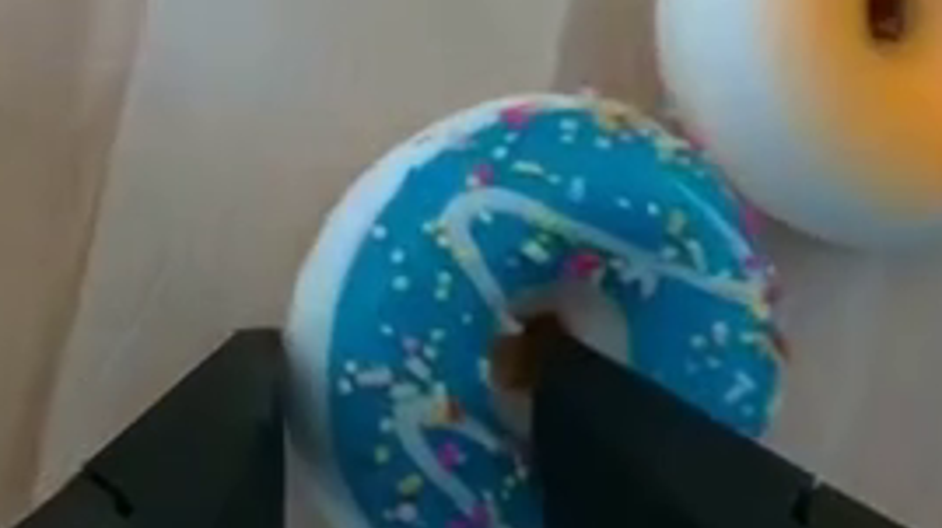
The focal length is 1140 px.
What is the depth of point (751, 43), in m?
0.110
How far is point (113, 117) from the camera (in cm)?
10.9
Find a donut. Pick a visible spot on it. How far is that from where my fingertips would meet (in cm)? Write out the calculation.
Where the fingertips would meet: pixel (426, 389), depth ≈ 11.0 cm
Donut: pixel (541, 211), depth ≈ 10.5 cm
Ahead = object depth − fingertip depth = 10.5 − 11.0 = -0.5 cm
Right of the fingertips ≈ 1.0 cm
Down from the fingertips ≈ -1.7 cm
Distance = √(ahead² + right² + down²) = √((-0.5)² + 1.0² + (-1.7)²) = 2.0 cm
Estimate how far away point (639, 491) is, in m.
0.079
